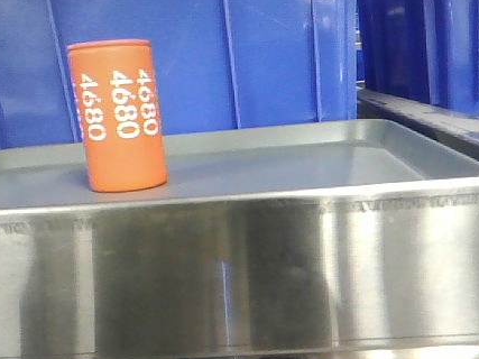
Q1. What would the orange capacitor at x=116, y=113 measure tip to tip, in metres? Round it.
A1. 0.08 metres.

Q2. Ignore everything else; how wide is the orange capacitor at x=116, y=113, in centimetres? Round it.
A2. It's about 5 centimetres across.

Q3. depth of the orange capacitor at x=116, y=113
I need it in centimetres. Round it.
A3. The depth is 31 centimetres.

